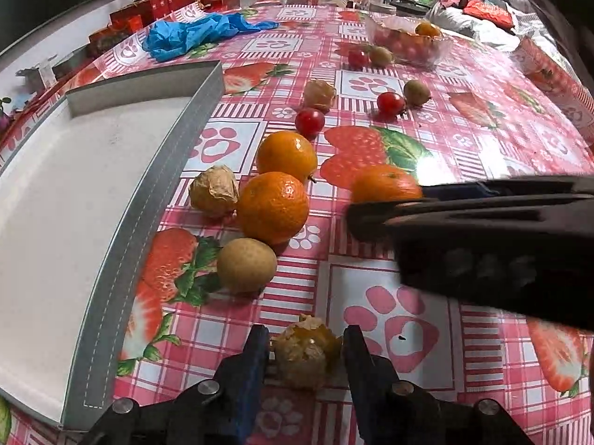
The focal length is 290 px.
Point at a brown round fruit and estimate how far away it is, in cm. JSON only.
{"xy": [247, 265], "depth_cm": 12.4}
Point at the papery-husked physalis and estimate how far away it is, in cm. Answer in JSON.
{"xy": [305, 354], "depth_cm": 10.0}
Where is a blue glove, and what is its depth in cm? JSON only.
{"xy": [200, 33], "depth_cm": 30.5}
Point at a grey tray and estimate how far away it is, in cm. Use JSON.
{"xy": [153, 202], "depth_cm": 14.4}
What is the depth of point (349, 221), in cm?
13.8
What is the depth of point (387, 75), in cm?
27.0
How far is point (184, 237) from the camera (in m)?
0.15
